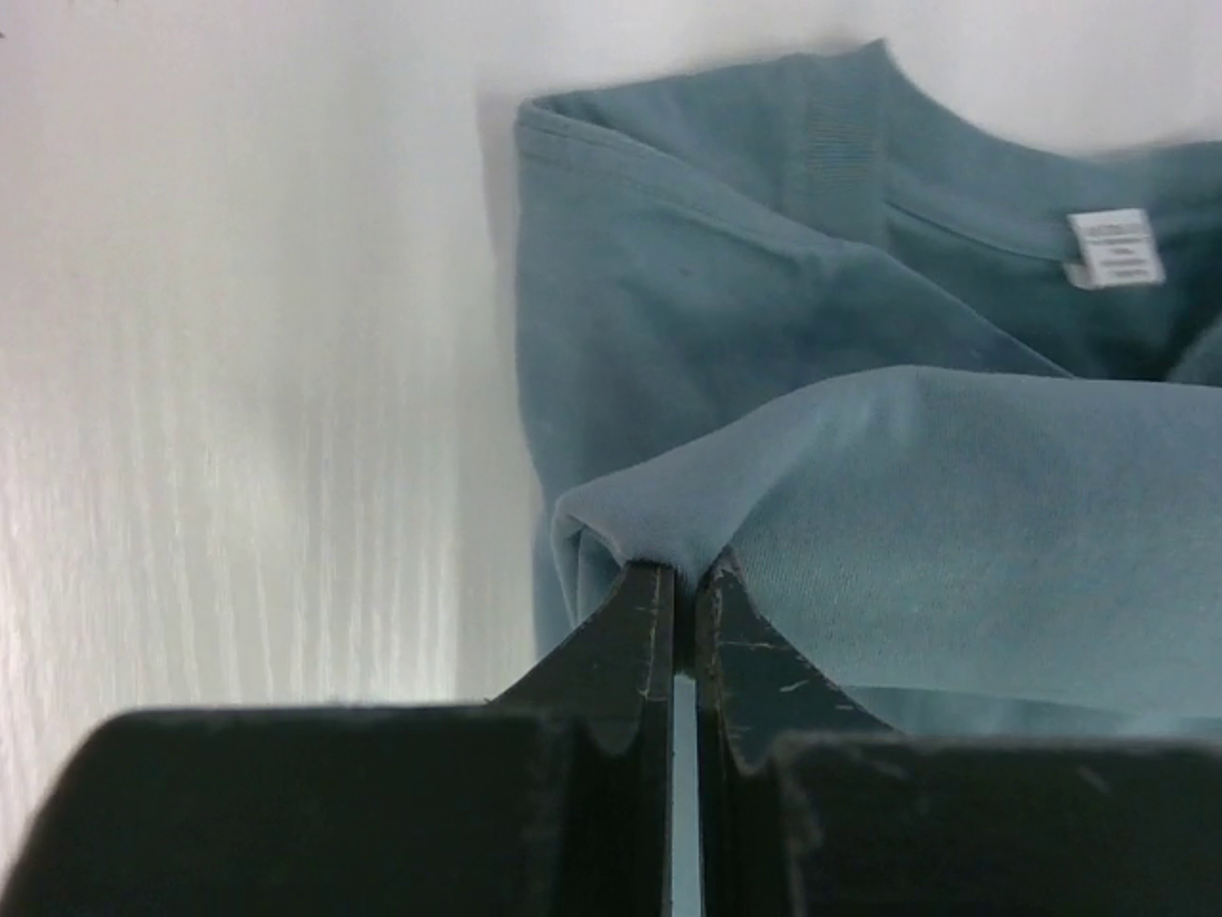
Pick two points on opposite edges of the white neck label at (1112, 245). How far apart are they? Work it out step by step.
Actual span: about 2.2 cm
Edges: (1109, 210), (1116, 288)
Span in pixels = sqrt((1116 - 1109)^2 + (288 - 210)^2) = 78 px
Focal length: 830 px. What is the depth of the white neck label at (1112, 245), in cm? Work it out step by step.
Depth = focal length * actual span / span in pixels = 830 * 2.2 / 78 = 23.4 cm
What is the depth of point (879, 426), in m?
0.151
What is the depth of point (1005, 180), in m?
0.225
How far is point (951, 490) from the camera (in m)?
0.150
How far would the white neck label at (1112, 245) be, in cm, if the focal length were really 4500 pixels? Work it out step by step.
Depth = focal length * actual span / span in pixels = 4500 * 2.2 / 78 = 126.9 cm
